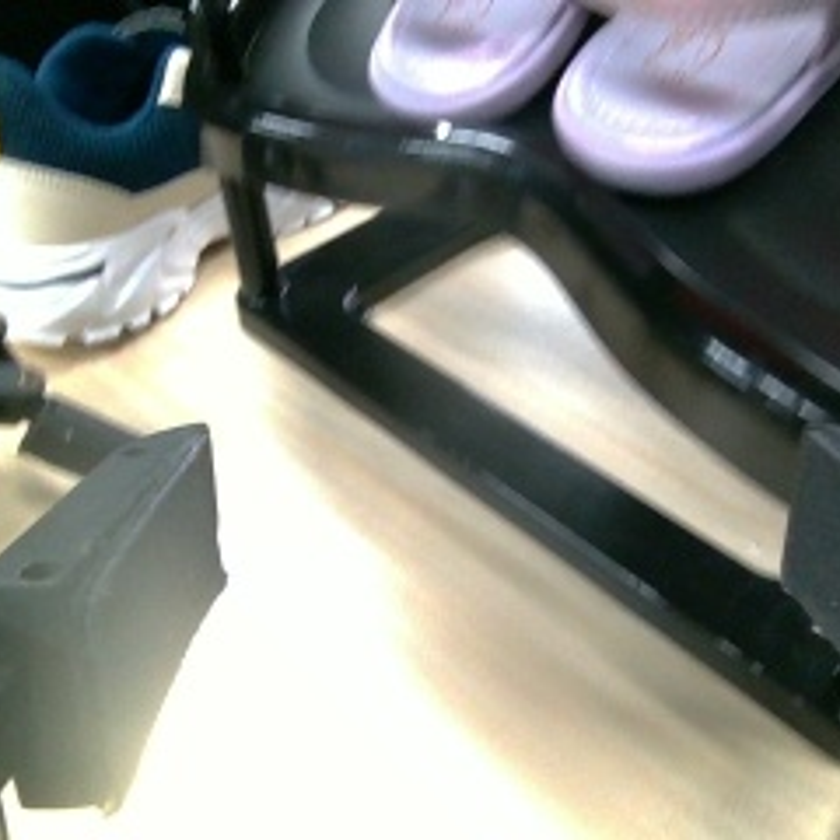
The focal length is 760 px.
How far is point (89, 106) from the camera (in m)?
0.314
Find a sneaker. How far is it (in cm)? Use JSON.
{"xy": [82, 187], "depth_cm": 28.0}
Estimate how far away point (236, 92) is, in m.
0.214
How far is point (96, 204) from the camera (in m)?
0.286
